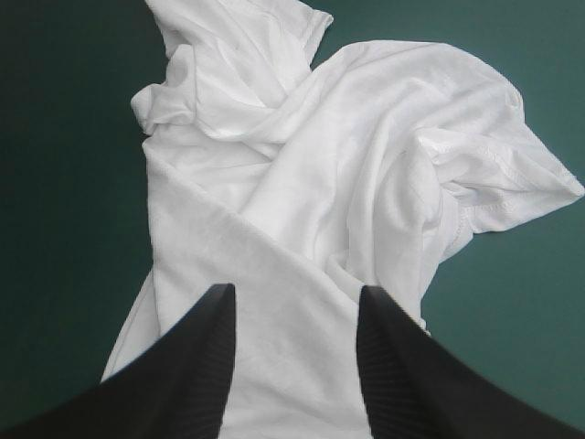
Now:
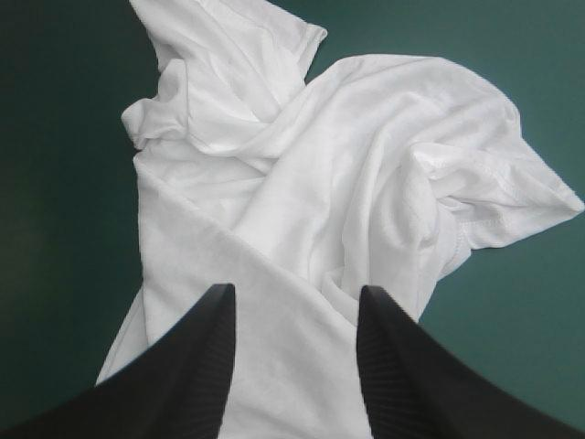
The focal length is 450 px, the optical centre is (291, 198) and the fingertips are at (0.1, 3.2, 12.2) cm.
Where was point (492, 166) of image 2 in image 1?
[494, 152]
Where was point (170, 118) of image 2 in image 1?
[179, 103]
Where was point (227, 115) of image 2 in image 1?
[234, 101]
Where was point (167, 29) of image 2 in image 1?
[175, 15]
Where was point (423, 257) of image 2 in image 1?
[426, 239]
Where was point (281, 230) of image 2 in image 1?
[287, 214]
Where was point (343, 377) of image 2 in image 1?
[347, 354]
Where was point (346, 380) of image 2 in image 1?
[351, 357]
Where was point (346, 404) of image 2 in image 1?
[351, 380]
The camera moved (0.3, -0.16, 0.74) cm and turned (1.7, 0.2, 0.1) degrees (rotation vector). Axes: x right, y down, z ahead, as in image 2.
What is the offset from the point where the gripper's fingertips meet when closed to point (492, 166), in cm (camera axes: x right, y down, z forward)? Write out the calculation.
Match in image 1: (494, 152)
Lens distortion: small
Without the rotation = (494, 152) rotated by (-1.7, -0.2, -0.1) degrees = (492, 165)
Disparity in y = 165 - 166 = -1 px, too small to triangulate
Estimated depth ≈ 31.0 cm
Right of the camera ≈ 13.7 cm
Down from the camera ≈ -2.1 cm
Offset = (right, down, depth) - fingertips = (13.7, -2.1, 31.0) - (0.1, 3.2, 12.2) = (13.6, -5.3, 18.8) cm
Would closing now pinch that exact spot? no
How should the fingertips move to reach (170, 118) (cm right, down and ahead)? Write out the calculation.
Match in image 1: (179, 103)
Lens distortion: small
Without the rotation = (179, 103) rotated by (-1.7, -0.2, -0.1) degrees = (178, 117)
Disparity in x = 178 - 170 = 8 px, too small to triangulate
Estimated depth ≈ 32.4 cm
Right of the camera = (x - centre x) · depth / focal length = (170 - 291) · 32.4 / 450 = -8.7 cm
Down from the camera = (y - centre y) · depth / focal length = (118 - 198) · 32.4 / 450 = -5.8 cm
Offset = (right, down, depth) - fingertips = (-8.7, -5.8, 32.4) - (0.1, 3.2, 12.2) = (-8.8, -9.0, 20.2) cm
Would closing now pinch that exact spot? no
